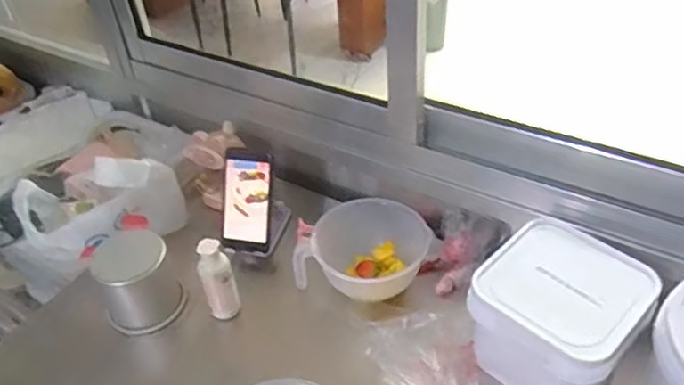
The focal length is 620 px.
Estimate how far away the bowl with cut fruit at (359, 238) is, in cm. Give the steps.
Edge pixels: (293, 250), (430, 250)
True span ≈ 19.0 cm
Span in pixels = 430 - 293 = 137 px
Depth = focal length × true span / span in pixels = 620 × 19.0 / 137 = 86.0 cm
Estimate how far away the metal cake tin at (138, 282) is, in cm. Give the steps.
Edge pixels: (115, 232), (158, 330)
True span ≈ 14.7 cm
Span in pixels = √((158 - 115)² + (330 - 232)²) = 107 px
Depth = focal length × true span / span in pixels = 620 × 14.7 / 107 = 85.2 cm
